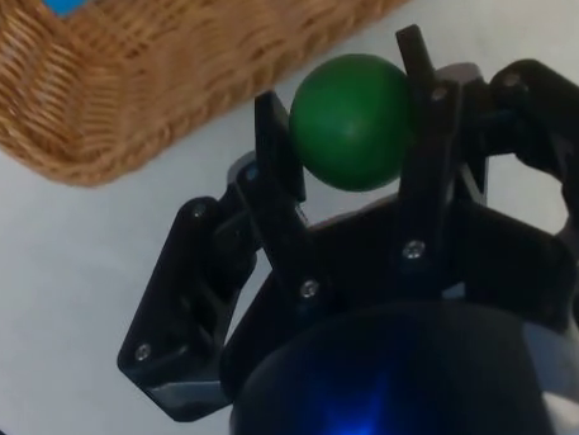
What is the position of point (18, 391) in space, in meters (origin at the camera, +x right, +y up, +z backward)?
(-0.206, -0.132, -0.583)

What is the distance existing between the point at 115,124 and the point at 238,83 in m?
0.075

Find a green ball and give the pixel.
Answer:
[354,121]

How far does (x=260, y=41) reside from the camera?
31.7 centimetres

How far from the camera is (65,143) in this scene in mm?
359

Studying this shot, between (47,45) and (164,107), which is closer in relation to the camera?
(164,107)

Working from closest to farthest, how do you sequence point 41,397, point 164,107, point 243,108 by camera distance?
1. point 164,107
2. point 243,108
3. point 41,397

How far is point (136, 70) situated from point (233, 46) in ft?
0.224

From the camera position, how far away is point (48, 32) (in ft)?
1.209

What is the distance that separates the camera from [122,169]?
352 millimetres

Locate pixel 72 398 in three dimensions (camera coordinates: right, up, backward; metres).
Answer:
(-0.164, -0.137, -0.583)

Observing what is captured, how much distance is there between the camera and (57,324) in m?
0.529

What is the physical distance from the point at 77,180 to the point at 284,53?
121 millimetres

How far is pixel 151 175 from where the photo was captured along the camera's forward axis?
43.7 cm

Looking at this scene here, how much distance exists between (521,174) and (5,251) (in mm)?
315

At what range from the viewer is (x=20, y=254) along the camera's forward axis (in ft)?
1.601

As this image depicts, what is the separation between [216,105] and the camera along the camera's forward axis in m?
0.325
